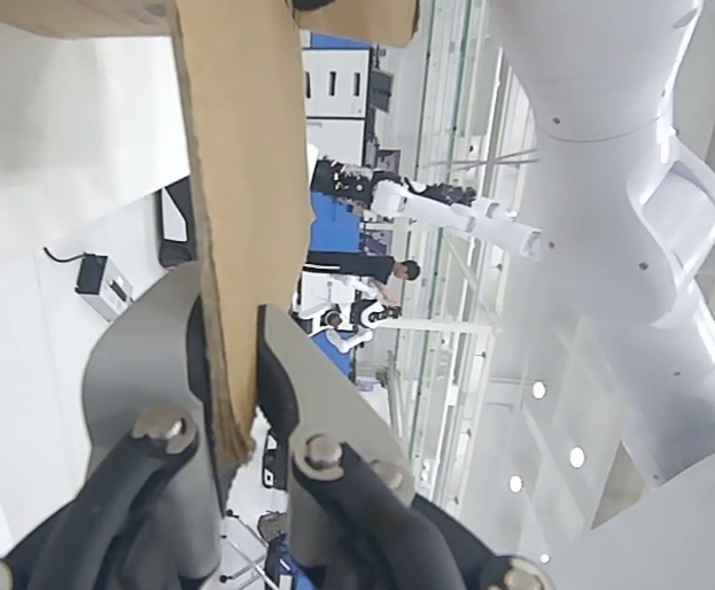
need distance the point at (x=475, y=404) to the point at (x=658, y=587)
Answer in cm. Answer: Estimated: 697.2 cm.
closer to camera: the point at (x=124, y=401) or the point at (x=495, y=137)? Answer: The nearer one is the point at (x=124, y=401).
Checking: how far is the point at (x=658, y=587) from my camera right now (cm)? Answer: That's 38.4 cm.
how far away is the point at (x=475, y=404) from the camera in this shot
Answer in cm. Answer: I'd say 714.3 cm.
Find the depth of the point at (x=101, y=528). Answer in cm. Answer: 6.9 cm from the camera.
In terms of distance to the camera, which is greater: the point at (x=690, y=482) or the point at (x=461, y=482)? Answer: The point at (x=461, y=482) is further away.
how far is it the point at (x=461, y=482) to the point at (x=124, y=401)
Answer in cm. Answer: Close to 765.0 cm.
